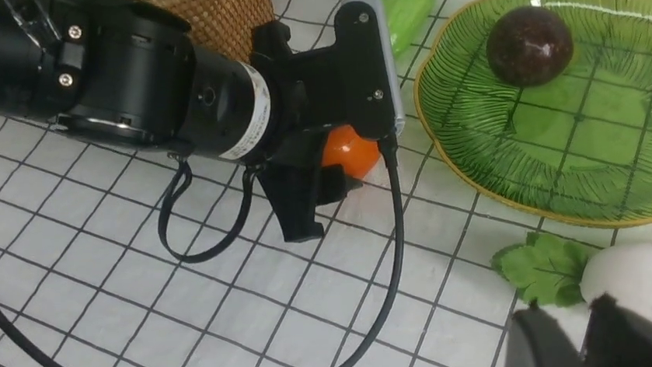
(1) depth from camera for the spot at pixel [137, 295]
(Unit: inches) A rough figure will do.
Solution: 21
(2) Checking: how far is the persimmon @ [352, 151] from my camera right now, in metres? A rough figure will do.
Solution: 0.51
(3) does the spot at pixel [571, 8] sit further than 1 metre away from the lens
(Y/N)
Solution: N
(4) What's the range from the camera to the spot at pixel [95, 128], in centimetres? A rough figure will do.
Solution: 31
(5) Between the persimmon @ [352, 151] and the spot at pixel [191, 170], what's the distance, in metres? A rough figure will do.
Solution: 0.16
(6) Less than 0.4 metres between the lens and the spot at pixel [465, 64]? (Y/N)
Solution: N
